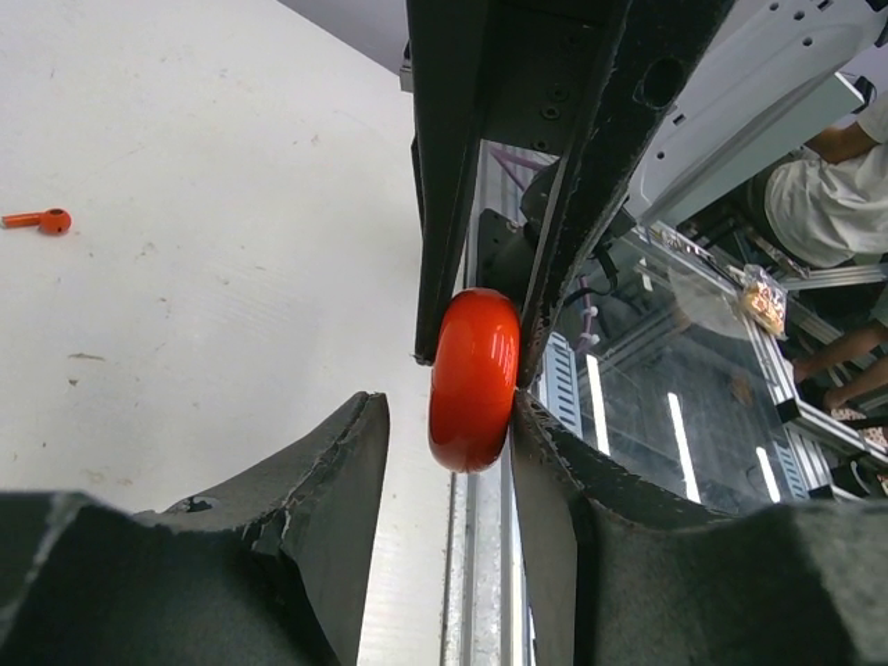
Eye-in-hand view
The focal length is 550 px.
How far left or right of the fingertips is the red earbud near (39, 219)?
Around 23.7 cm left.
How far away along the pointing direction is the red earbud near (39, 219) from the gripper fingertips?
It's 16.7 cm.
